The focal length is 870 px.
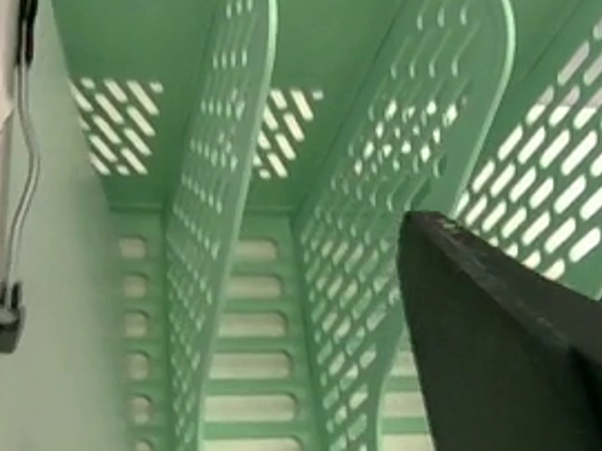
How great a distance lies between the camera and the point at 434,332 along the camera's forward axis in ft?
0.444

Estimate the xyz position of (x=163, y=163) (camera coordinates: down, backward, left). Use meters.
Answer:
(-0.034, -0.465, 0.075)

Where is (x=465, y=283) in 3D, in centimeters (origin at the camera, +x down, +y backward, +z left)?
(0.7, -11.9, -2.1)

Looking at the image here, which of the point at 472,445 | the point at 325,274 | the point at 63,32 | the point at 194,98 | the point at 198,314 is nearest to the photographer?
the point at 472,445

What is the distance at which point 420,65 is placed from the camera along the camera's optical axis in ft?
1.155

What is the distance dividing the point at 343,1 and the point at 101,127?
142 mm

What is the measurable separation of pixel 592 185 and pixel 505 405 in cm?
29.2

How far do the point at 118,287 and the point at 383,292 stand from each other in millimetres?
155

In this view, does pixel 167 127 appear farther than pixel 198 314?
Yes

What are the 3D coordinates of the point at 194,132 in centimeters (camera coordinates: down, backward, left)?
(-4.4, -40.6, 5.1)

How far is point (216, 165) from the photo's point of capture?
0.351 metres

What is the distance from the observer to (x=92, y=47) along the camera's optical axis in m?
0.370

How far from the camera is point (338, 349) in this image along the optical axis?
0.453 meters

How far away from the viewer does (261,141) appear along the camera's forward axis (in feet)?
1.503

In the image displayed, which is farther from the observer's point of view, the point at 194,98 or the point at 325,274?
the point at 325,274

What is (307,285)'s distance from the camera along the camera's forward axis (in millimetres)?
504

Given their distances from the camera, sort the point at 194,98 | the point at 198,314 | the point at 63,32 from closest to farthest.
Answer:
the point at 63,32, the point at 198,314, the point at 194,98

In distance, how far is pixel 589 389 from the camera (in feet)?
0.275

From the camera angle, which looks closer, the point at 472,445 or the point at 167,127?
the point at 472,445

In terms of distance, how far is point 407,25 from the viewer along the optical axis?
0.363m

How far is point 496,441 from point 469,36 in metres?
0.223

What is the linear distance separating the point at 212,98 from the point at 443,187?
10.1 centimetres

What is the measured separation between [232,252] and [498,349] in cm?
21.8
